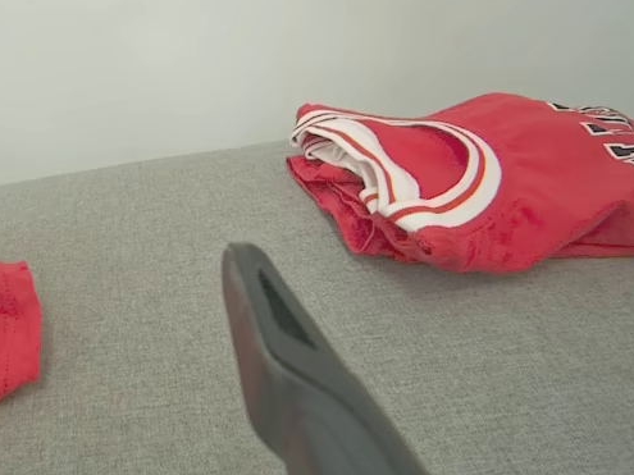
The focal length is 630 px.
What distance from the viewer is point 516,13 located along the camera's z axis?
25.03 inches

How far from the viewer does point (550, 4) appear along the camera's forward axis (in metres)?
0.640

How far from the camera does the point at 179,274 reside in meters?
0.309

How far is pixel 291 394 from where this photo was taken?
0.083m

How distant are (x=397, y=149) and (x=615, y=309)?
4.76 inches

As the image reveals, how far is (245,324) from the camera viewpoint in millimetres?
94

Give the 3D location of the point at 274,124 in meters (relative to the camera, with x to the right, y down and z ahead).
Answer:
(-0.040, -0.110, 0.619)

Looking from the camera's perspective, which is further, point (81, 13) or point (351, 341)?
point (81, 13)

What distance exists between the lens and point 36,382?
0.241 m

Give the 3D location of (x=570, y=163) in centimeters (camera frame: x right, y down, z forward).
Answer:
(11.6, -3.5, 34.5)

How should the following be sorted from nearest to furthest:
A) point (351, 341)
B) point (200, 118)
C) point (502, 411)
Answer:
1. point (502, 411)
2. point (351, 341)
3. point (200, 118)

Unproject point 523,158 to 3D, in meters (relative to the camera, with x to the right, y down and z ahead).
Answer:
(0.096, -0.039, 0.346)

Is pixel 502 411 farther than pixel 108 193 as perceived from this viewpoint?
No

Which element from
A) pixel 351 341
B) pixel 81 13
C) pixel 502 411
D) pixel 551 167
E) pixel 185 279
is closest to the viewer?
pixel 502 411

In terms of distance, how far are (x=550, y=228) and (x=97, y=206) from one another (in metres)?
0.239

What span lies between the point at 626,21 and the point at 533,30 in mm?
86

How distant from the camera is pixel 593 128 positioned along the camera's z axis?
1.236 ft

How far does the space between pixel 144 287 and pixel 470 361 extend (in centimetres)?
14.4

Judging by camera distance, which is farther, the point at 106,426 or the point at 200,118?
the point at 200,118

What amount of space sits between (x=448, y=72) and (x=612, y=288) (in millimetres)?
377

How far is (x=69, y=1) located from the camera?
1.678 feet

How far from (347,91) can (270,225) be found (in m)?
0.308

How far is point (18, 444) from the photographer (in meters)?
0.215
